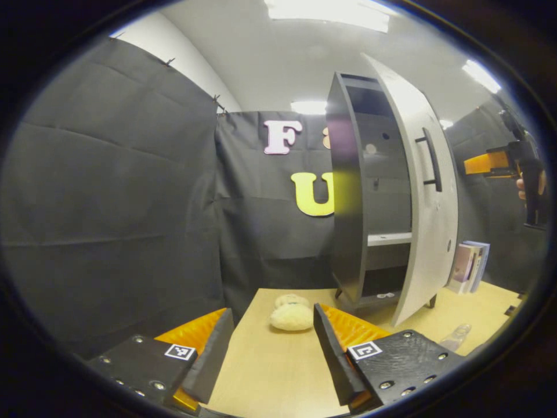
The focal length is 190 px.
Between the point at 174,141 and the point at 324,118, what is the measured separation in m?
1.157

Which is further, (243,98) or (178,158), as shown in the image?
(243,98)

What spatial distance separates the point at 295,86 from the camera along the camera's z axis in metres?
2.278

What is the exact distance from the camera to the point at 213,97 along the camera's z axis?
3.861 feet

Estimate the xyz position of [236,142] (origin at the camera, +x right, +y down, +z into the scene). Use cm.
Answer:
(-29.7, -54.4, 123.2)

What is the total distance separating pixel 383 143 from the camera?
0.744m

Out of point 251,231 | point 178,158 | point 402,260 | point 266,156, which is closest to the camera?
point 402,260

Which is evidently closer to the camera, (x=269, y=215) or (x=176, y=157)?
(x=176, y=157)

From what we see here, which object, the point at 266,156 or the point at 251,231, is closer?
the point at 251,231

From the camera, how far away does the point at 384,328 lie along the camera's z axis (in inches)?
16.60

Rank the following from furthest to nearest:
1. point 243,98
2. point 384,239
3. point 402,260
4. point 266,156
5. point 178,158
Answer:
point 243,98 → point 266,156 → point 178,158 → point 402,260 → point 384,239

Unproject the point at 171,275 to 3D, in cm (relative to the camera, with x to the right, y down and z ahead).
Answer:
(-47.1, 33.6, 67.5)

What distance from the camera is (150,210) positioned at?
2.046ft

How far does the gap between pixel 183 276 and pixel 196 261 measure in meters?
0.128

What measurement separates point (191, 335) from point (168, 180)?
0.830 metres

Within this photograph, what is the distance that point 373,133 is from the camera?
29.41 inches

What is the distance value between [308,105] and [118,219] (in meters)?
3.242

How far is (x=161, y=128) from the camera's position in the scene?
2.207 feet

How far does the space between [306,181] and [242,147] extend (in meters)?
0.522

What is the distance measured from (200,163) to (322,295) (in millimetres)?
1051

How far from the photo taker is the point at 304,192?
1187 mm

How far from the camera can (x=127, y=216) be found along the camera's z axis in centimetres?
50.5

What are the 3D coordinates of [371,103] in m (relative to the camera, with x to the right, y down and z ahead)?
(0.417, -0.525, 0.618)
